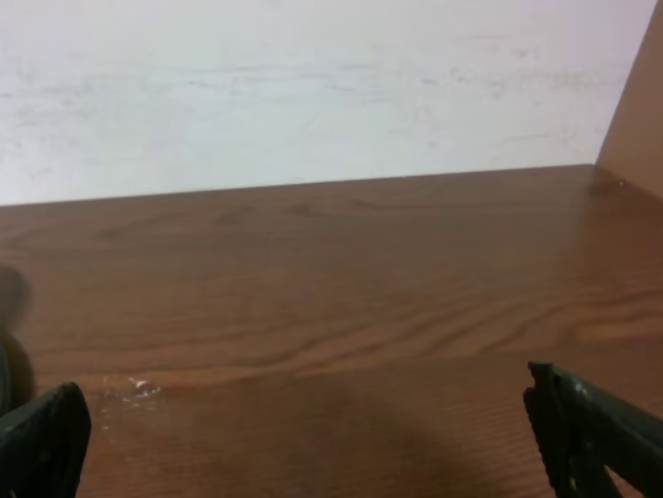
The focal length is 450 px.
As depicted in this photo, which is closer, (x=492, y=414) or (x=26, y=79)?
(x=492, y=414)

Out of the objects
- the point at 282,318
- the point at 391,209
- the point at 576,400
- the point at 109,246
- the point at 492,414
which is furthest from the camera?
the point at 391,209

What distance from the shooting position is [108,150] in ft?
1.751

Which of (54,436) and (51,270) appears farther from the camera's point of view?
(51,270)

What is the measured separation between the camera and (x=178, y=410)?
0.953ft

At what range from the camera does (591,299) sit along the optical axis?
40.9 cm

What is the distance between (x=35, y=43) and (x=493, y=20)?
52.9 cm

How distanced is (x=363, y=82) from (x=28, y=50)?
1.262 feet

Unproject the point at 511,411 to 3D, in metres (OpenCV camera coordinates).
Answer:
(0.117, 0.106, 0.301)

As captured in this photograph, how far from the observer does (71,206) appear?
0.542 metres

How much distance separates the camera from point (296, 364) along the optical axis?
329 mm

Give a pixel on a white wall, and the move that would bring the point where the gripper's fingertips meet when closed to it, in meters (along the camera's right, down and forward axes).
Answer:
[271, 83], offset (-0.065, -0.234, 0.442)

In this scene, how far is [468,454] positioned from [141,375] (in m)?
0.224

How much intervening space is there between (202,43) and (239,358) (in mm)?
365

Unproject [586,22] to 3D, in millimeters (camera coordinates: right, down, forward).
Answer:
(316, -281, 579)

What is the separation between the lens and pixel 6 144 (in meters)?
0.504

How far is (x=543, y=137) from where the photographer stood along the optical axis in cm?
65.2

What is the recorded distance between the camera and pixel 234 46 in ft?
1.660
